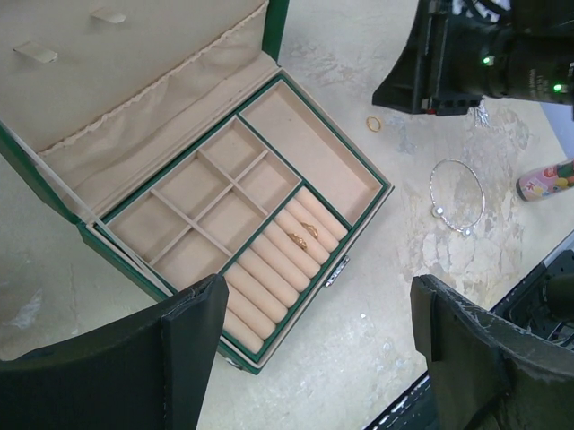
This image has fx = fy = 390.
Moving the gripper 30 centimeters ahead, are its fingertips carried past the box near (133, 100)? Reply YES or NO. YES
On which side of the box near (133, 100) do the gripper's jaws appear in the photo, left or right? Right
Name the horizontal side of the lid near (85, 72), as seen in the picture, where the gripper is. Right
